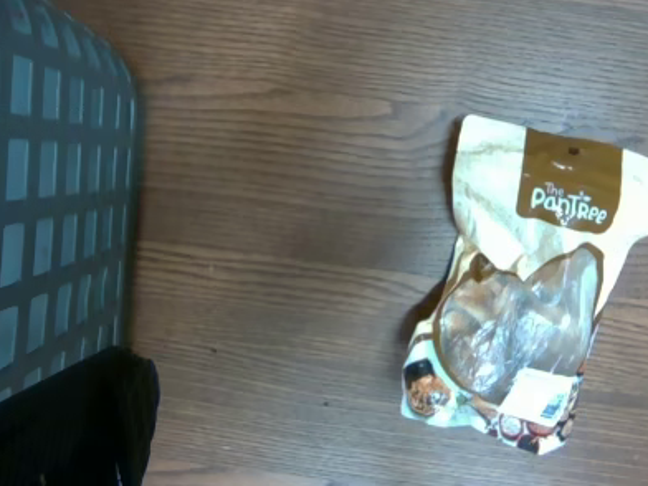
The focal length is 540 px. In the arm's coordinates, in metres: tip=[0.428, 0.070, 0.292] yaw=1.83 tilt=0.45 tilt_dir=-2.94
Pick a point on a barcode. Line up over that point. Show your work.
Barcode: pixel (551, 410)
Going straight down, the gripper lands at: (391, 231)
Gap right in the picture ≈ 0.113 m
Gap up in the picture ≈ -0.122 m
Picture right, in the arm's axes = (cos(yaw), sin(yaw)) = (cos(1.83), sin(1.83)) = (-0.256, 0.967)
Picture up, in the arm's axes = (-sin(yaw), cos(yaw)) = (-0.967, -0.256)
Move = gap right × picture right + gap up × picture up = 0.113 × (-0.256, 0.967) + (-0.122) × (-0.967, -0.256) = (0.089, 0.141) m
Goal = tip + move = (0.428, 0.070) + (0.089, 0.141) = (0.517, 0.211) m
Length of the move = √(0.089² + 0.141²) = 0.167 m
Already lined up (within 0.02 m)? 0.167 ≥ 0.02, so no
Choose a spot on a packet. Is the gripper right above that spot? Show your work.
Packet: pixel (557, 195)
Going straight down, the gripper lands at: (391, 231)
Gap right in the picture ≈ 0.108 m
Gap up in the picture ≈ 0.028 m
Picture right, in the arm's axes = (cos(yaw), sin(yaw)) = (cos(1.83), sin(1.83)) = (-0.256, 0.967)
Picture up, in the arm's axes = (-sin(yaw), cos(yaw)) = (-0.967, -0.256)
Move = gap right × picture right + gap up × picture up = 0.108 × (-0.256, 0.967) + 0.028 × (-0.967, -0.256) = (-0.055, 0.097) m
Goal = tip + move = (0.428, 0.070) + (-0.055, 0.097) = (0.373, 0.167) m
Length of the move = √((-0.055)² + 0.097²) = 0.112 m
Lined up (within 0.02 m)? 0.112 ≥ 0.02, so no
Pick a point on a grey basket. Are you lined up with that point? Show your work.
Grey basket: pixel (7, 133)
Going straight down, the gripper lands at: (391, 231)
Gap right in the picture ≈ -0.163 m
Gap up in the picture ≈ 0.055 m
Picture right, in the arm's axes = (cos(yaw), sin(yaw)) = (cos(1.83), sin(1.83)) = (-0.256, 0.967)
Picture up, in the arm's axes = (-sin(yaw), cos(yaw)) = (-0.967, -0.256)
Move = gap right × picture right + gap up × picture up = -0.163 × (-0.256, 0.967) + 0.055 × (-0.967, -0.256) = (-0.011, -0.172) m
Goal = tip + move = (0.428, 0.070) + (-0.011, -0.172) = (0.417, -0.102) m
Length of the move = √((-0.011)² + (-0.172)²) = 0.172 m
Lined up (within 0.02 m)? 0.172 ≥ 0.02, so no
